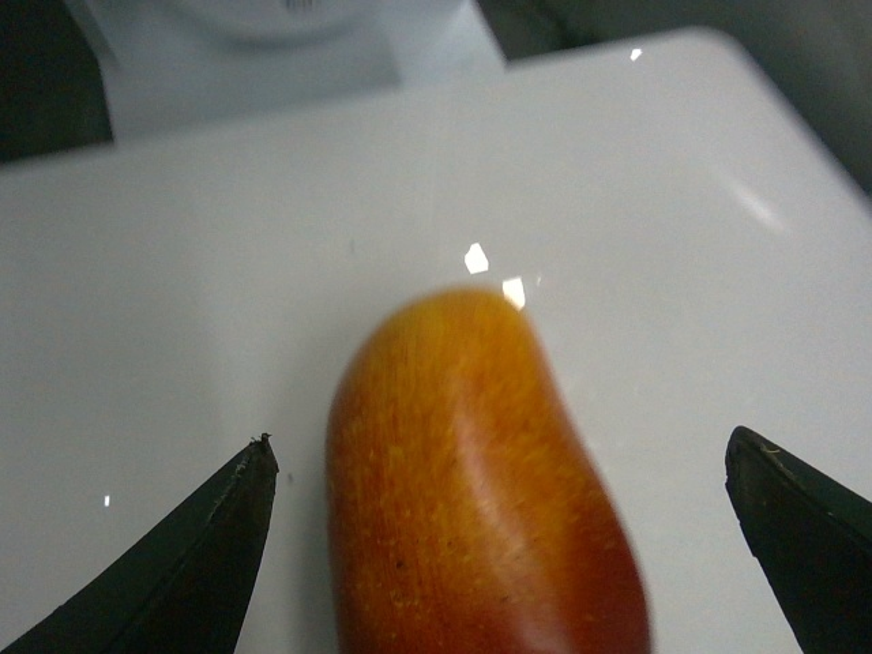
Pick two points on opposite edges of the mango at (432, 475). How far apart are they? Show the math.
True size ≈ 5.7 cm
Endpoints: (328, 480), (593, 468)
Apparent size = √((593 − 328)² + (480 − 468)²) = 265 px
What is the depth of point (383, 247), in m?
0.183
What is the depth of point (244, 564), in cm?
8.6
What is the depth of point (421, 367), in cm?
11.5
